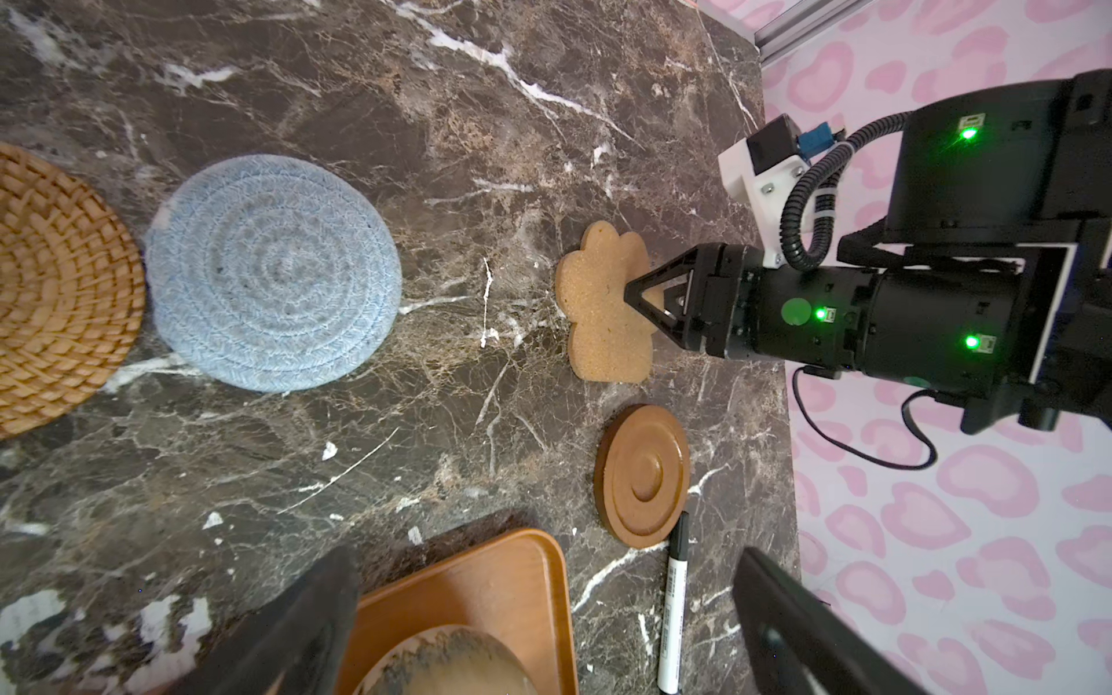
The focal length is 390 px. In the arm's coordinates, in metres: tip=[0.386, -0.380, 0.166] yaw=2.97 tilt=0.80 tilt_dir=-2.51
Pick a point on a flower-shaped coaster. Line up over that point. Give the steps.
Flower-shaped coaster: pixel (611, 331)
Where the gripper would land: (378, 463)
Error right in the image ~ 0.173 m
Error up in the image ~ 0.079 m
Image right, in the arm's axes = (cos(yaw), sin(yaw)) = (cos(2.97), sin(2.97)) = (-0.985, 0.171)
Image up, in the arm's axes = (-sin(yaw), cos(yaw)) = (-0.171, -0.985)
Move = error right * image right + error up * image up = 0.173 * (-0.985, 0.171) + 0.079 * (-0.171, -0.985) = (-0.184, -0.048) m
New position = tip + move = (0.386, -0.380) + (-0.184, -0.048) = (0.202, -0.428) m
Length of the move = sqrt((-0.184)**2 + (-0.048)**2) = 0.190 m
Lined up before the move (within 0.02 m)? 0.190 >= 0.02, so no
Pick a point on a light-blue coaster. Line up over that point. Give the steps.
Light-blue coaster: pixel (272, 254)
Where the gripper would land: (378, 463)
Error right in the image ~ -0.053 m
Error up in the image ~ 0.099 m
Image right, in the arm's axes = (cos(yaw), sin(yaw)) = (cos(2.97), sin(2.97)) = (-0.985, 0.171)
Image up, in the arm's axes = (-sin(yaw), cos(yaw)) = (-0.171, -0.985)
Move = error right * image right + error up * image up = -0.053 * (-0.985, 0.171) + 0.099 * (-0.171, -0.985) = (0.035, -0.107) m
New position = tip + move = (0.386, -0.380) + (0.035, -0.107) = (0.421, -0.487) m
Length of the move = sqrt(0.035**2 + (-0.107)**2) = 0.113 m
Lined up before the move (within 0.02 m)? 0.113 >= 0.02, so no
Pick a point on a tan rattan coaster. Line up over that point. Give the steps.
Tan rattan coaster: pixel (83, 346)
Where the gripper would land: (378, 463)
Error right in the image ~ -0.112 m
Error up in the image ~ 0.056 m
Image right, in the arm's axes = (cos(yaw), sin(yaw)) = (cos(2.97), sin(2.97)) = (-0.985, 0.171)
Image up, in the arm's axes = (-sin(yaw), cos(yaw)) = (-0.171, -0.985)
Move = error right * image right + error up * image up = -0.112 * (-0.985, 0.171) + 0.056 * (-0.171, -0.985) = (0.101, -0.074) m
New position = tip + move = (0.386, -0.380) + (0.101, -0.074) = (0.487, -0.454) m
Length of the move = sqrt(0.101**2 + (-0.074)**2) = 0.125 m
Lined up before the move (within 0.02 m)? 0.125 >= 0.02, so no
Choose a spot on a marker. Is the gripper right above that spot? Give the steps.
Marker: pixel (677, 541)
Where the gripper would land: (378, 463)
Error right in the image ~ 0.252 m
Error up in the image ~ -0.092 m
Image right, in the arm's axes = (cos(yaw), sin(yaw)) = (cos(2.97), sin(2.97)) = (-0.985, 0.171)
Image up, in the arm's axes = (-sin(yaw), cos(yaw)) = (-0.171, -0.985)
Move = error right * image right + error up * image up = 0.252 * (-0.985, 0.171) + (-0.092) * (-0.171, -0.985) = (-0.232, 0.134) m
New position = tip + move = (0.386, -0.380) + (-0.232, 0.134) = (0.154, -0.246) m
Length of the move = sqrt((-0.232)**2 + 0.134**2) = 0.268 m
Lined up (within 0.02 m)? 0.268 >= 0.02, so no
